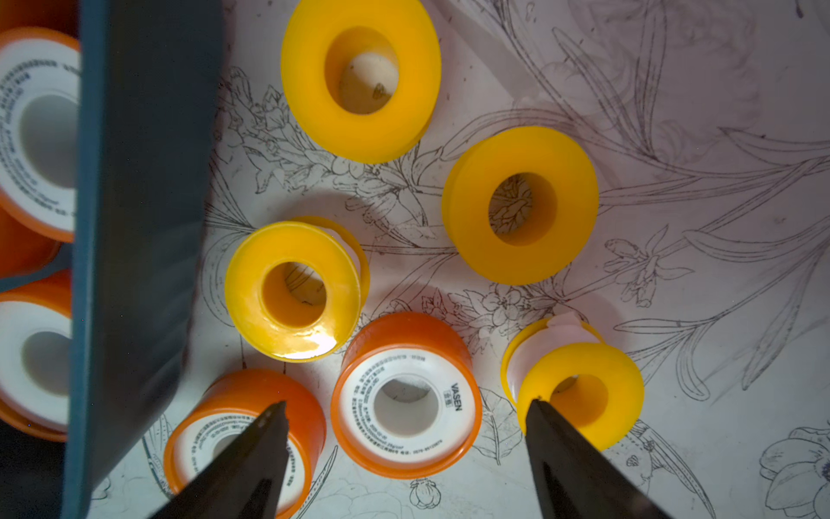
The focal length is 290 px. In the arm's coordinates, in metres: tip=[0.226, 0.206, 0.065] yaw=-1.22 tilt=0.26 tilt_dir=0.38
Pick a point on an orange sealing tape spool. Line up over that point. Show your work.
Orange sealing tape spool: pixel (407, 395)
Spot straight below the gripper: (410, 366)
Error right in the image ≈ -0.001 m
Error up in the image ≈ -0.027 m
Image right, in the arm's axes = (cos(yaw), sin(yaw)) = (cos(-1.22), sin(-1.22)) = (0.344, -0.939)
Image up, in the arm's axes = (-sin(yaw), cos(yaw)) = (0.939, 0.344)
Move = error right * image right + error up * image up = -0.001 * (0.344, -0.939) + (-0.027) * (0.939, 0.344) = (-0.026, -0.008) m
New position = tip + move = (0.226, 0.206) + (-0.026, -0.008) = (0.200, 0.198) m
Distance to move = sqrt((-0.026)^2 + (-0.008)^2) = 0.027 m
Lined up already (within 0.02 m)? 0.027 >= 0.02, so no
